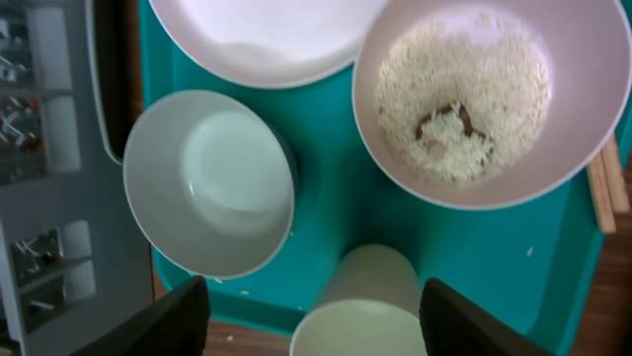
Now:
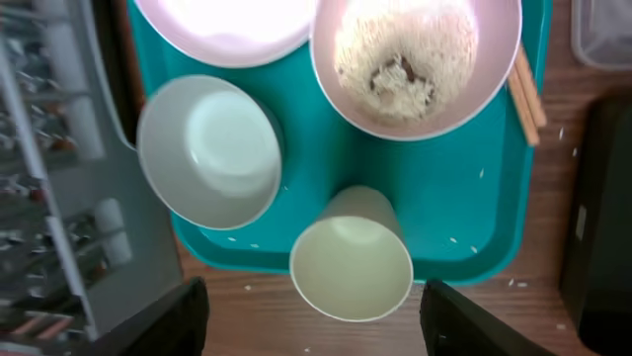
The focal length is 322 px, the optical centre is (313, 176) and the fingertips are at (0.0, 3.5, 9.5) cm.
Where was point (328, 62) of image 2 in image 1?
[369, 97]
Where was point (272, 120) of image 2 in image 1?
[287, 153]
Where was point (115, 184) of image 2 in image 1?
[88, 203]
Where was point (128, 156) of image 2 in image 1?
[111, 171]
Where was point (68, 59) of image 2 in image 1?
[54, 52]
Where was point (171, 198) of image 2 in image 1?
[153, 231]
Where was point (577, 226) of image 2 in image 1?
out of view
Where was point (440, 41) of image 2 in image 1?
[505, 90]
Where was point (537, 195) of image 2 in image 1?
[596, 288]
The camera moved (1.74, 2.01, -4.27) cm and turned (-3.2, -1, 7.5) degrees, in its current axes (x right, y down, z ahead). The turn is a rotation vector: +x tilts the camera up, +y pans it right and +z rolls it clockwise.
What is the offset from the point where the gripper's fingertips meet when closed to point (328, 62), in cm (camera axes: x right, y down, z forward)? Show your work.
Match in image 1: (369, 97)
Lens distortion: small
With the camera's turn undone = (369, 97) rotated by (3.2, 1, -7.5) degrees = (364, 70)
Parallax in x = 364 - 328 = 36 px
Pixels from centre = 364 - 313 = 51 px
Depth = (focal length * move right - pixels from centre * move ahead) / parallax = (322 * 1.74 - 51 * (-4.27)) / 36 = (560.28 - (-217.77)) / 36 = 778.05 / 36 = 21.6 cm
Right of the camera = (x - centre x) * depth / focal length = (328 - 313) * 21.6 / 322 = 1.0 cm
Down from the camera = (y - centre y) * depth / focal length = (62 - 176) * 21.6 / 322 = -7.6 cm
Offset = (right, down, depth) - fingertips = (1.0, -7.6, 21.6) - (0.0, 3.5, 9.5) = (1.0, -11.1, 12.1) cm
Between the fingers? no
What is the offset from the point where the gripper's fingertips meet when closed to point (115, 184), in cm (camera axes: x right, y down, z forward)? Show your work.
Match in image 1: (88, 203)
Lens distortion: small
With the camera's turn undone = (88, 203) rotated by (3.2, 1, -7.5) degrees = (102, 213)
Parallax in y = 213 - 184 = 29 px
Pixels from centre = 213 - 176 = 37 px
Depth = (focal length * move down - pixels from centre * move ahead) / parallax = (322 * 2.01 - 37 * (-4.27)) / 29 = (647.22 - (-157.99)) / 29 = 805.21 / 29 = 27.8 cm
Right of the camera ≈ -17.3 cm
Down from the camera ≈ 0.7 cm
Offset = (right, down, depth) - fingertips = (-17.3, 0.7, 27.8) - (0.0, 3.5, 9.5) = (-17.3, -2.8, 18.3) cm
Between the fingers? no
